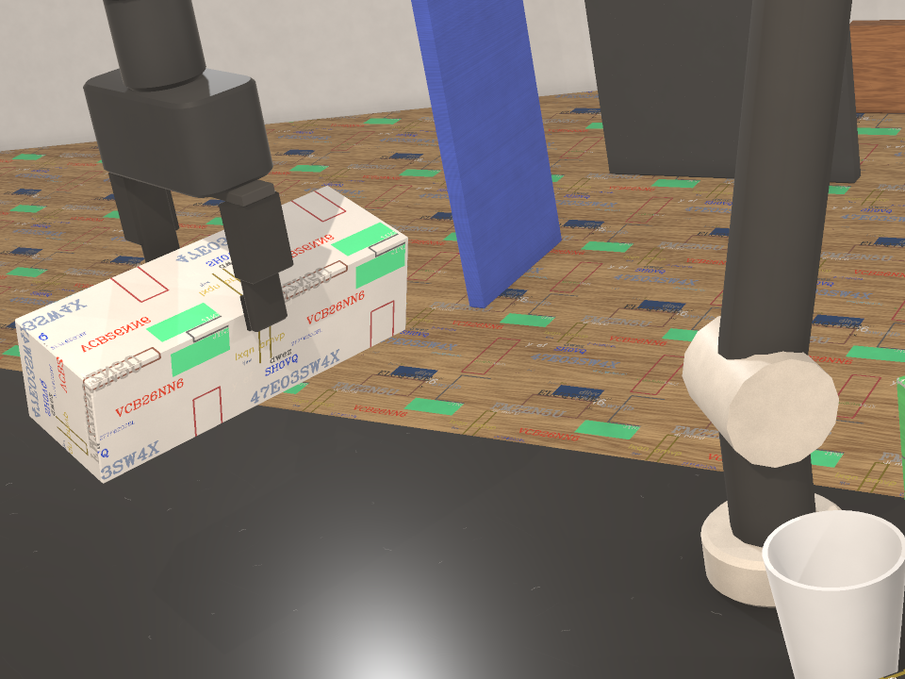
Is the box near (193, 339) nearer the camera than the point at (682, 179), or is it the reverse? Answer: the box near (193, 339)
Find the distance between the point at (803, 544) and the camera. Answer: 3.1 ft
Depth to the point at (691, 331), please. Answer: 10.0 ft
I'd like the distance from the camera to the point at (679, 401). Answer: 9.2 ft
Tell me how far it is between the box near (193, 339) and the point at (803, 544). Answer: 1.2 ft
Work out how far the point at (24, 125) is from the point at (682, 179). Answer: 7.3 ft
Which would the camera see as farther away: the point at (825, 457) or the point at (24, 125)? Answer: the point at (24, 125)
